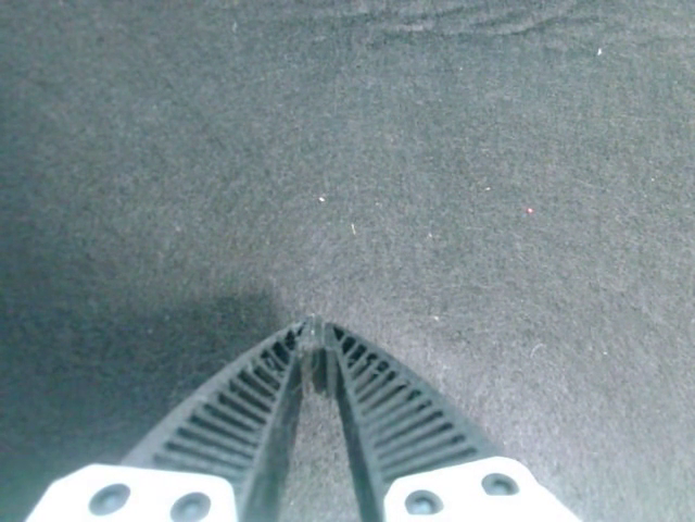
Input: Need depth of the spot at (224, 46) from the camera. (in cm) Tell me briefly.
Output: 15.3 centimeters.
Input: Looking at this photo, what's the depth of the spot at (299, 454)? (in cm) Tell me briefly.
Output: The camera is 13.8 centimeters from the spot at (299, 454).
Input: Which is the more faraway one, the spot at (71, 128) or the spot at (631, 240)? Tell me briefly.
Output: The farther one is the spot at (631, 240).
Input: Guess how far the spot at (355, 313) is from the lens. (in cm) Tell me briefly.
Output: Looks like 14.8 centimeters.
Input: Compute the depth of the spot at (50, 251) in camera coordinates. (in cm) Tell me briefly.
Output: 13.3 centimeters.
Input: Based on this photo, what's the distance between the spot at (50, 251) and the spot at (631, 240)? (in cm) Tell me briefly.
Output: Approximately 18.5 centimeters.
Input: Estimate the real-world distance between the spot at (355, 313) and the spot at (671, 384). (in cm) Tell me briefly.
Output: I get 11.4 centimeters.
Input: How far does the spot at (299, 454) sit from the spot at (71, 128)? (in cm) Tell me briefly.
Output: approx 11.2 centimeters
